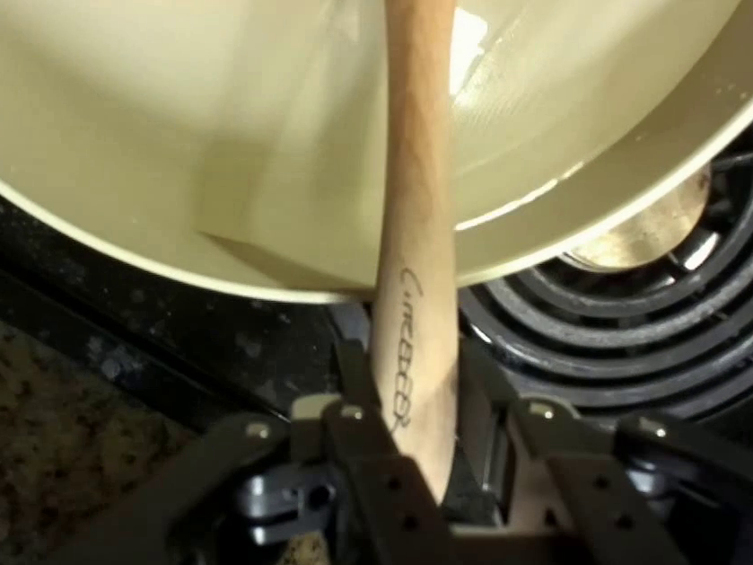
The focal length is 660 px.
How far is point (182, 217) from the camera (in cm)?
21.2
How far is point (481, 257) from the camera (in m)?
0.20
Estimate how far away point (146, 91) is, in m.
0.21
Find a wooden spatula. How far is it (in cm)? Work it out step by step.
Location: (416, 302)
Edges: (380, 250), (454, 250)
Apparent size = 454 - 380 = 74 px
Physical size ≈ 1.8 cm
Depth = focal length × physical size / apparent size = 660 × 1.8 / 74 = 16.1 cm
